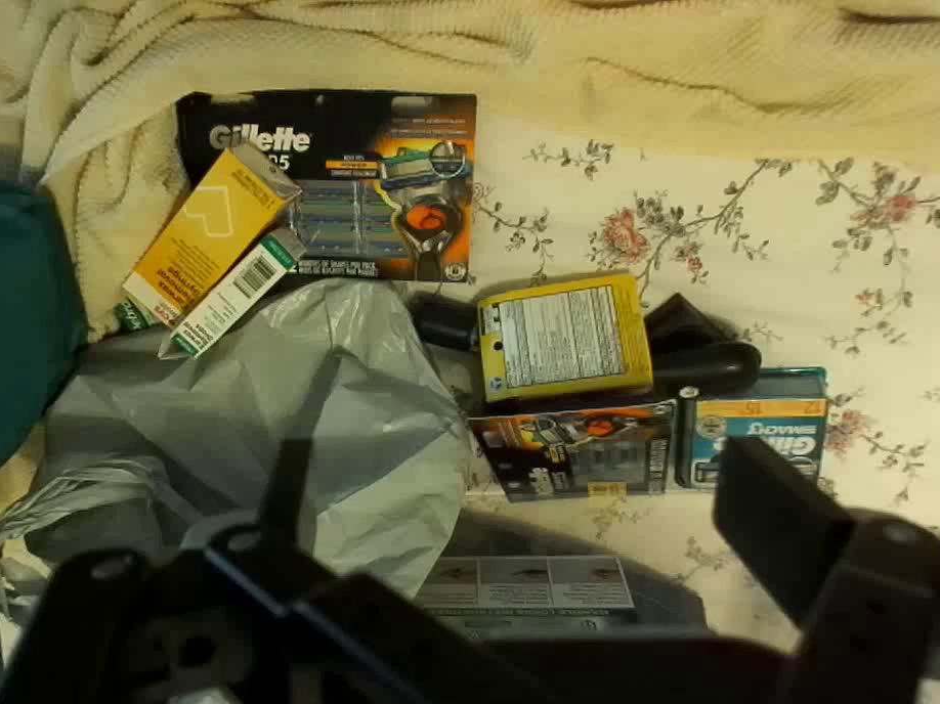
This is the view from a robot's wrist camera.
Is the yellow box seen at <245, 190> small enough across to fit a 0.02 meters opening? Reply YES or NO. NO
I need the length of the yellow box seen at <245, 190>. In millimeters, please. About 134 millimeters.
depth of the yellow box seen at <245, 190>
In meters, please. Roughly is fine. Approximately 0.47 meters.
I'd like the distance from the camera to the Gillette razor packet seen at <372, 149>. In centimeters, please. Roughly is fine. The camera is 50 centimeters from the Gillette razor packet seen at <372, 149>.
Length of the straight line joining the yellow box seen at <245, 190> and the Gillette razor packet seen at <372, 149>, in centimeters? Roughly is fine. I'd say 9 centimeters.
